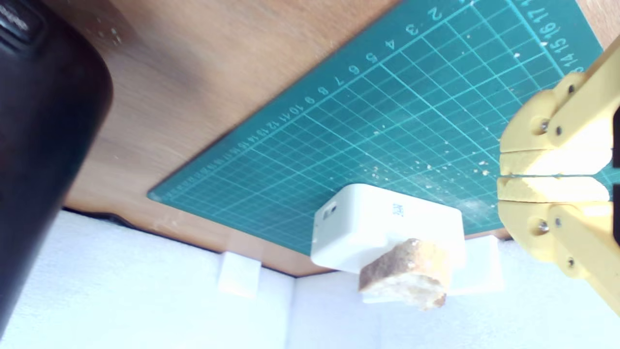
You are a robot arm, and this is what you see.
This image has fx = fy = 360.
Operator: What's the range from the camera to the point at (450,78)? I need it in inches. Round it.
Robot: 9 in
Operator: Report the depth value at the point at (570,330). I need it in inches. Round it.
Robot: 15 in
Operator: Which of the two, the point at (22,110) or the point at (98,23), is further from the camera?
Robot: The point at (98,23)
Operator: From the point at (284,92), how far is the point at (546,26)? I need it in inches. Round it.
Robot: 6 in
